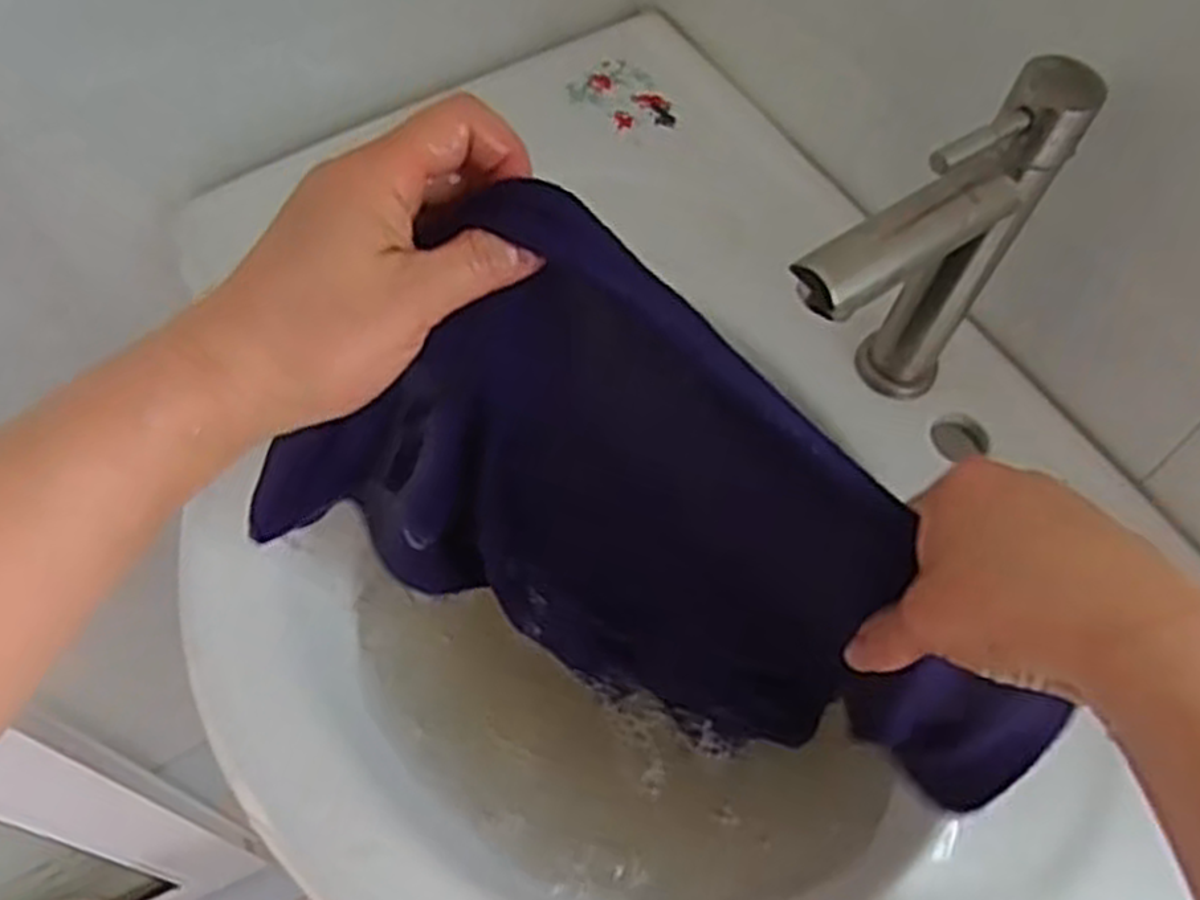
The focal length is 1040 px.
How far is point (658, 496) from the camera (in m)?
0.36
